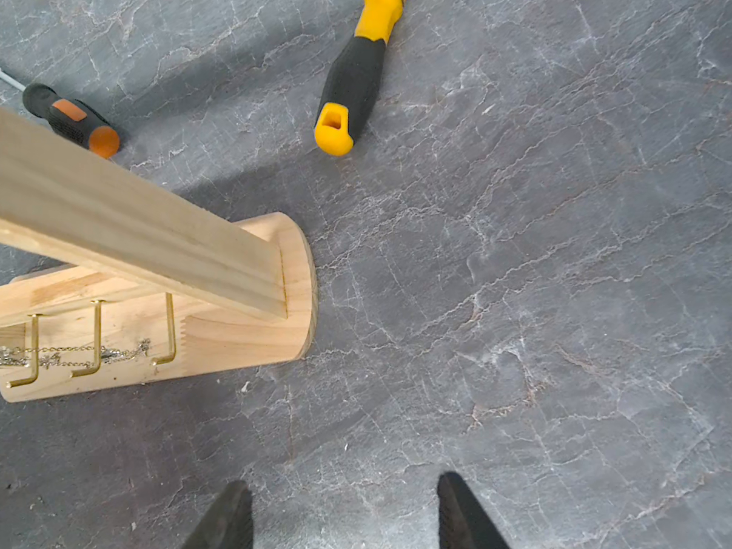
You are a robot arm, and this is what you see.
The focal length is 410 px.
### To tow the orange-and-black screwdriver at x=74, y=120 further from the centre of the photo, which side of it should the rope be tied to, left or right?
left

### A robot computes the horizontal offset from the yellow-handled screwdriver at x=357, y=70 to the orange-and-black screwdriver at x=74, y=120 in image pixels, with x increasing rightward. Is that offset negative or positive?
negative

